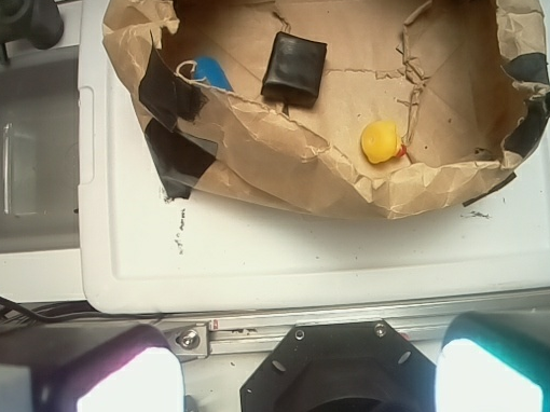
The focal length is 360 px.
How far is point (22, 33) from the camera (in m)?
0.299
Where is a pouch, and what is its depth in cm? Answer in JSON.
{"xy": [294, 66], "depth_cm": 28.0}
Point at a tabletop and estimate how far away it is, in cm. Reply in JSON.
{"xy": [293, 259], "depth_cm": 30.1}
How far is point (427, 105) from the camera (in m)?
0.304
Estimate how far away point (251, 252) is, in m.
0.302
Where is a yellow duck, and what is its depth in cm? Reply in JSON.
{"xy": [380, 142], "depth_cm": 28.4}
